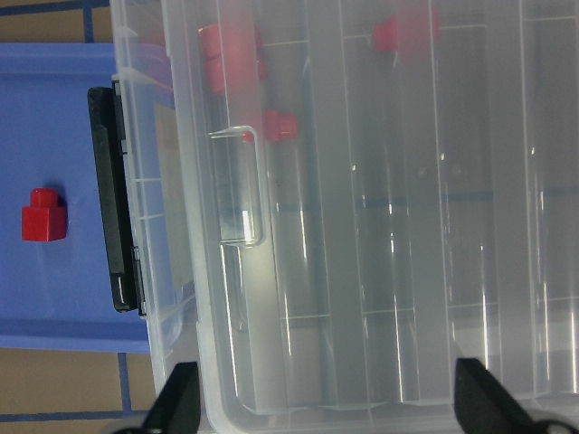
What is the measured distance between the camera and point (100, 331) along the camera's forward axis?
0.478 meters

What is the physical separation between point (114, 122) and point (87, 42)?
0.667 ft

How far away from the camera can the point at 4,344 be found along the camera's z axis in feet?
1.545

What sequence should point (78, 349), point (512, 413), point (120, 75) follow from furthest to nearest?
point (78, 349) → point (120, 75) → point (512, 413)

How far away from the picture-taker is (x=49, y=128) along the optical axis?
471mm

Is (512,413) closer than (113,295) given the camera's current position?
Yes

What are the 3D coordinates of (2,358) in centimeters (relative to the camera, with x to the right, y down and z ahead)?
(-34.6, 16.7, 49.8)

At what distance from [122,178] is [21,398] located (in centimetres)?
35.8

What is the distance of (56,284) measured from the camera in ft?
1.597

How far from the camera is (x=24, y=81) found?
1.530 feet

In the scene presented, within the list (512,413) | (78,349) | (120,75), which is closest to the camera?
(512,413)

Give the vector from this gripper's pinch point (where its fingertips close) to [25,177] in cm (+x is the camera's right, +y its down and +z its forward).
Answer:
(-31.6, -10.4, 31.8)

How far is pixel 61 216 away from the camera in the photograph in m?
0.471

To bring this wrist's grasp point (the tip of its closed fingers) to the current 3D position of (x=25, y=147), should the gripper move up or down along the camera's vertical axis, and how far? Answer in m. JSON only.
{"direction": "up", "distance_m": 0.138}

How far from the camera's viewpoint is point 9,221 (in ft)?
1.585

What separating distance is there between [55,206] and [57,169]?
44 mm

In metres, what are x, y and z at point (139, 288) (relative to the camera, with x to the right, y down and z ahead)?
(-0.115, 0.053, 0.318)

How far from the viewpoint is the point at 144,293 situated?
31.6cm

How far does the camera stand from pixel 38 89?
0.467 meters

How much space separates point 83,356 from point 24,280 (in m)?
0.112

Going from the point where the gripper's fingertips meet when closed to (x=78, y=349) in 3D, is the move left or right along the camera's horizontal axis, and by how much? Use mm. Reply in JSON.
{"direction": "left", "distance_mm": 252}

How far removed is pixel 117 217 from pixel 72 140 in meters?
0.202

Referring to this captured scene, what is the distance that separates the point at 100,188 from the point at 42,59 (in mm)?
225

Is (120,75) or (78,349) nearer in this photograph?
(120,75)

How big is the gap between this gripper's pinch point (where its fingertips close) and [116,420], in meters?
0.447

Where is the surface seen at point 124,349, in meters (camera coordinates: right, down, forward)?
(-0.187, 0.146, 0.468)

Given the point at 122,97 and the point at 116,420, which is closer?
the point at 122,97
